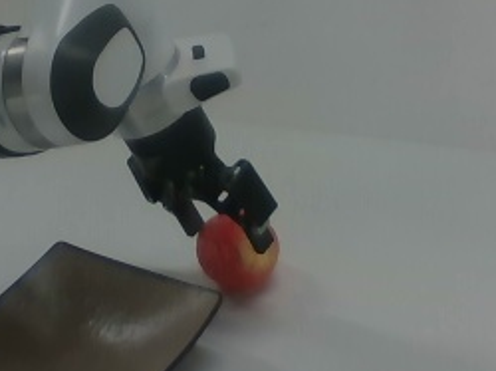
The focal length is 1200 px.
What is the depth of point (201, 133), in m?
1.047
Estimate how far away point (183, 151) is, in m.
1.039
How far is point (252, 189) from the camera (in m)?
1.052
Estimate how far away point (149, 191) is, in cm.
115.0
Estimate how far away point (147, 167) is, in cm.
105.6
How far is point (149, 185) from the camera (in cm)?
114.6
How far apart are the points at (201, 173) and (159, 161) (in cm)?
4.2
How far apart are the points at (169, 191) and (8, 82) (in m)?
0.255
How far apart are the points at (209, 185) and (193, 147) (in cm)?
4.4
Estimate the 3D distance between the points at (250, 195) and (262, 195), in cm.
1.5
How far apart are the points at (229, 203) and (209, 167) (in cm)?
4.2
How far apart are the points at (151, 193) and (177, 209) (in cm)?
2.9
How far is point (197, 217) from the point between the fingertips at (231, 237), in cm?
4.6
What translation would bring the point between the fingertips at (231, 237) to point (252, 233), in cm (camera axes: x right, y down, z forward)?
1.7, -0.6, -5.3
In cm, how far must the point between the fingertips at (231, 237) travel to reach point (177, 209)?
5.8
